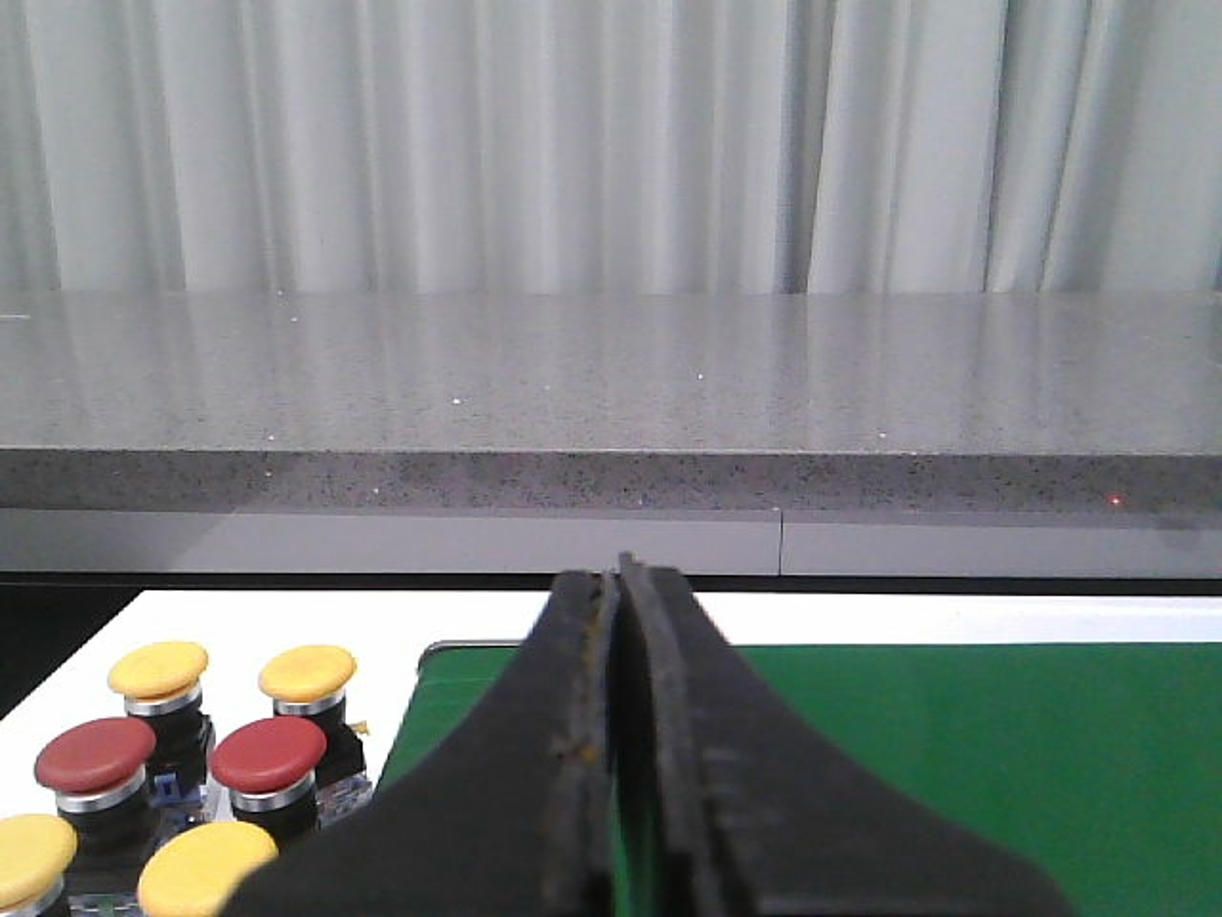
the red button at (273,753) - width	3.7 cm
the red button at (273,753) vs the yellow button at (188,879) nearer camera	the yellow button
